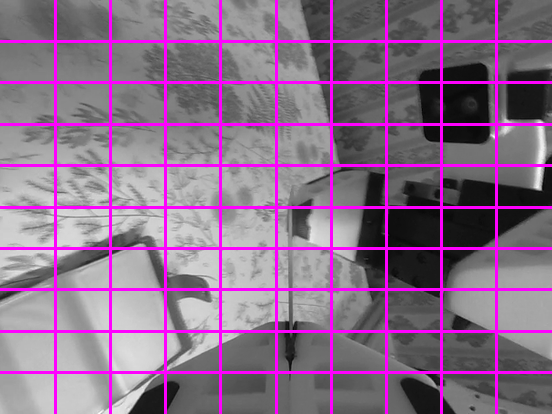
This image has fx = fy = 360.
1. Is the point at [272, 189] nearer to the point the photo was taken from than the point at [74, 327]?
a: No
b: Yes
a
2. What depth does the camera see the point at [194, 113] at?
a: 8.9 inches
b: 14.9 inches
b
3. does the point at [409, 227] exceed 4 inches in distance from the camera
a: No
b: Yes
b
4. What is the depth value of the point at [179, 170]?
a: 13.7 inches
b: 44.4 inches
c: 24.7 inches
a
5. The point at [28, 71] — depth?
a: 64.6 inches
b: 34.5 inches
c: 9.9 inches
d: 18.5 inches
c
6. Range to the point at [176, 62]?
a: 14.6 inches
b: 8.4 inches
a
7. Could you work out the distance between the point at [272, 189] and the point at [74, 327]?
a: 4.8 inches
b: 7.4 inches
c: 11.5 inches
c
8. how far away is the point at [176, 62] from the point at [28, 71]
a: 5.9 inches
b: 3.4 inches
a
